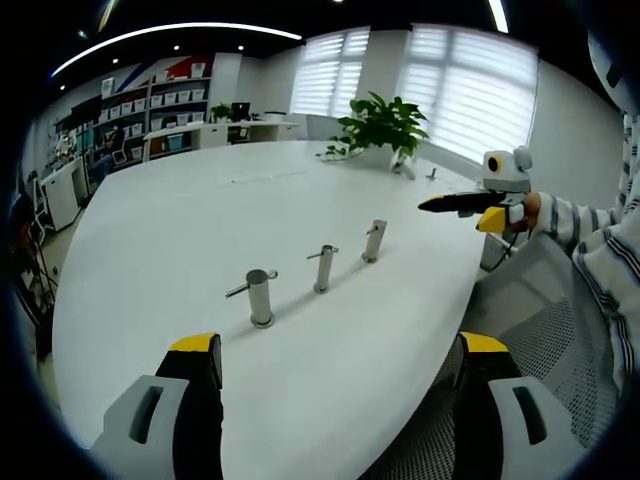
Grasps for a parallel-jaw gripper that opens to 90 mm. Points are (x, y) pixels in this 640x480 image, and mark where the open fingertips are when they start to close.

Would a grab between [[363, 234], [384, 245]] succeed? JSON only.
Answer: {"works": true}

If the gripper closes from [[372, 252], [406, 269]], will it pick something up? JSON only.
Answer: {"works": false, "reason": "misses"}

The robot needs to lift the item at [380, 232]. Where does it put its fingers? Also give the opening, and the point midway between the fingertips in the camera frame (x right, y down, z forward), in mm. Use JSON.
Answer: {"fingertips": [[359, 232], [389, 246]], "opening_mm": 51, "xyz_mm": [59, -8, 309]}

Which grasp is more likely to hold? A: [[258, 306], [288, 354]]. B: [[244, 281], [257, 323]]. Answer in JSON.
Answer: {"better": "B", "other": "finger_hits_object"}

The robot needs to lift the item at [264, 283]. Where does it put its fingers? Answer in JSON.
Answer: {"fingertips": [[214, 314], [291, 287]]}

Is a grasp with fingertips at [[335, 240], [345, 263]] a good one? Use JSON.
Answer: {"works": false, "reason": "misses"}

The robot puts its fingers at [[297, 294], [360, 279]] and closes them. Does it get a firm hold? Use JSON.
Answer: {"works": false, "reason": "misses"}

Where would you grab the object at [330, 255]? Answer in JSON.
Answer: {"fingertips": [[288, 276], [347, 263]]}

